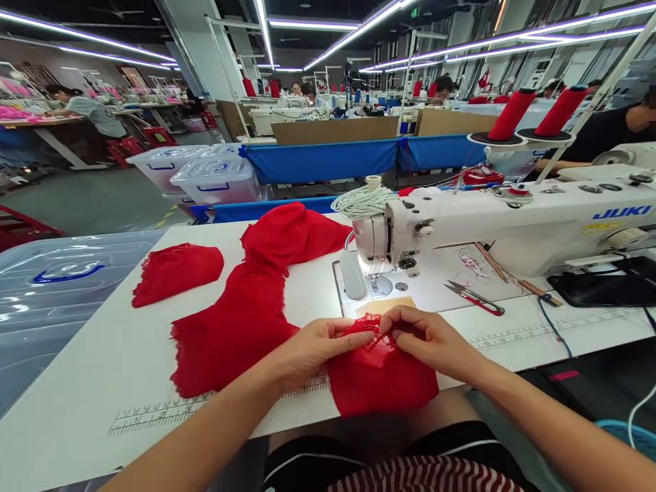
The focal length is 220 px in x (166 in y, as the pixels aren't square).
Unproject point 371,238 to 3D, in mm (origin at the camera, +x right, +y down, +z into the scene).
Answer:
(50, -12, 243)

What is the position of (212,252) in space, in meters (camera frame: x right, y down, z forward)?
(-0.248, 0.018, 0.533)

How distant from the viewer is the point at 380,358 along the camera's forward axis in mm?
243

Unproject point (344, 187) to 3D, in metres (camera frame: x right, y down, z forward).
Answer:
(0.162, -0.730, 2.029)

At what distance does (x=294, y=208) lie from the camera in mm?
493

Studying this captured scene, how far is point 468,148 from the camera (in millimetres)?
1765

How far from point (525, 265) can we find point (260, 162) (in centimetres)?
167.1

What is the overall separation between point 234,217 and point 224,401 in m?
0.728

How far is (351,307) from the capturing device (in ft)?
1.213

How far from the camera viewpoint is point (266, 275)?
41.4 centimetres

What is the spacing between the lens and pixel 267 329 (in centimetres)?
32.6

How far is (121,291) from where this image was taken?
479mm

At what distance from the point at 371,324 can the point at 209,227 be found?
561 mm

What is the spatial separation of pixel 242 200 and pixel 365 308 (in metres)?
1.408

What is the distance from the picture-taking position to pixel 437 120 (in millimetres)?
1497

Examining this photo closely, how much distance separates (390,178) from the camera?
2.230 metres
